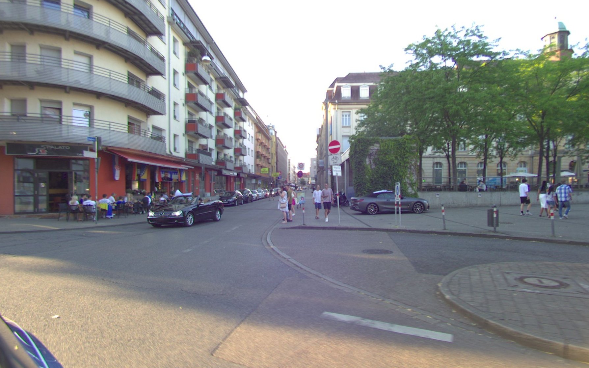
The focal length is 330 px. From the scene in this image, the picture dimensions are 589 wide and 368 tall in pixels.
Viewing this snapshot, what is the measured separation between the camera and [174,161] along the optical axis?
27.3 meters

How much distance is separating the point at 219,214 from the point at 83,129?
852cm

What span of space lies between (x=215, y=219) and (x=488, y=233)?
11760 millimetres

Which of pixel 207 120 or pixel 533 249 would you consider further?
pixel 207 120

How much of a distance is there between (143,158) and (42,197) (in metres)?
6.49

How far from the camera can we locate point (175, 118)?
29.9 meters

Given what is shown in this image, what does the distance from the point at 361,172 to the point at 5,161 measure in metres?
20.7

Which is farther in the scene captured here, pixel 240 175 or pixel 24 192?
pixel 240 175

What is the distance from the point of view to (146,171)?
2349 centimetres

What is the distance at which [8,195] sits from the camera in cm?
1714

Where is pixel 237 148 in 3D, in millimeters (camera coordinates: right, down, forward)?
(-9446, -5737, 54303)

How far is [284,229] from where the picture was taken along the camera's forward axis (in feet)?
44.9

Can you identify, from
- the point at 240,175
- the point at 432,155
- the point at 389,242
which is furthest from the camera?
the point at 432,155

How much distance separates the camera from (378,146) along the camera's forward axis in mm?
23168

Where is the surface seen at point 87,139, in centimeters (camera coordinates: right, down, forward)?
(-1099, -229, 1746)

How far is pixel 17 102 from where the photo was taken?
1745cm

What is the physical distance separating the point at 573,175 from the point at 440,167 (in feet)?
66.3

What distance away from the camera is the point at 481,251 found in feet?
27.3

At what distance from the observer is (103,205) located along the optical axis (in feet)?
55.2

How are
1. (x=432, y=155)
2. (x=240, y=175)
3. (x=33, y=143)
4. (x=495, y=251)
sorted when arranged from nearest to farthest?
(x=495, y=251)
(x=33, y=143)
(x=240, y=175)
(x=432, y=155)

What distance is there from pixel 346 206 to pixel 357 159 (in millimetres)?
5504

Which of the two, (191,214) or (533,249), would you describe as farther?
(191,214)

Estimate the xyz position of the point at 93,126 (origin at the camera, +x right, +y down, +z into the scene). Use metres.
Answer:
(-11.50, -3.20, 18.85)
